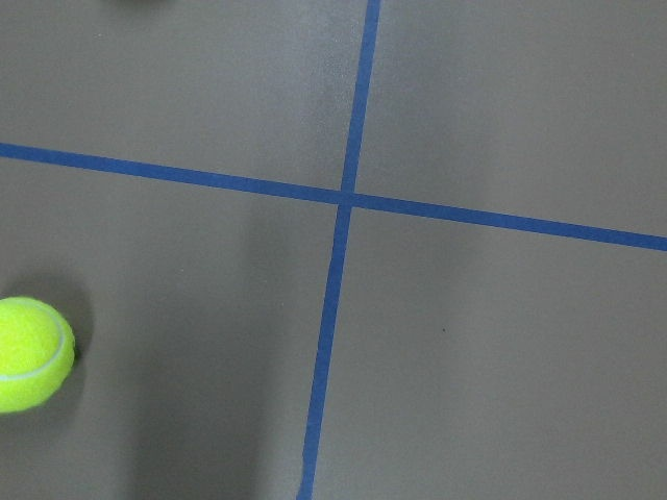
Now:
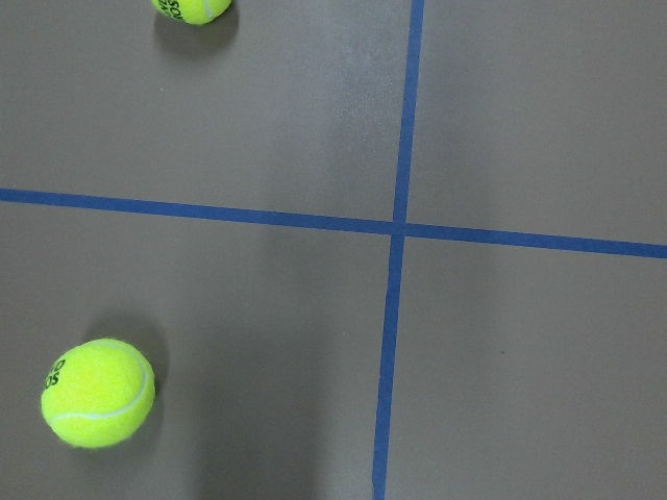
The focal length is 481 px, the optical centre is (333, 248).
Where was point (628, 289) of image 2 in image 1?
[573, 272]
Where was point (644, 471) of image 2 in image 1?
[577, 454]
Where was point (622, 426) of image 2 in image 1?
[558, 409]
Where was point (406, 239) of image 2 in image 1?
[354, 209]
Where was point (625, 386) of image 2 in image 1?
[564, 369]
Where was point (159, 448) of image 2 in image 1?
[78, 418]
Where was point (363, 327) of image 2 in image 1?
[303, 299]
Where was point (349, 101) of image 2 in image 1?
[302, 62]
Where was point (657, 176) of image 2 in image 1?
[608, 160]
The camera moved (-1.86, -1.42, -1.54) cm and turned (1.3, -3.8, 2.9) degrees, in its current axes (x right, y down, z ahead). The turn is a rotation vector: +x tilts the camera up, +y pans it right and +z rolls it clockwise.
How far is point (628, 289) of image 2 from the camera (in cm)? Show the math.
Same point in image 1: (573, 272)
Lens distortion: small
Corrected for the turn = (573, 272) rotated by (-1.3, 3.8, -2.9) degrees = (616, 271)
Disparity in y = 271 − 289 = -18 px
Pixels from centre = 271 − 248 = 23 px
Depth = (focal length × move down − pixels from centre × move ahead) ÷ disparity = (481 × (-1.42) − 23 × (-1.54)) ÷ (-18) = (-683.02 − (-35.42)) ÷ (-18) = -647.6 ÷ (-18) = 36.0 cm
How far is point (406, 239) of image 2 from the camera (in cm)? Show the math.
Same point in image 1: (354, 209)
Lens distortion: small
Corrected for the turn = (354, 209) rotated by (-1.3, 3.8, -2.9) degrees = (384, 218)
Disparity in x = 384 − 406 = -22 px
Pixels from centre = 384 − 333 = 51 px
Depth = (focal length × move right − pixels from centre × move ahead) ÷ disparity = (481 × (-1.86) − 51 × (-1.54)) ÷ (-22) = (-894.66 − (-78.54)) ÷ (-22) = -816.12 ÷ (-22) = 37.1 cm
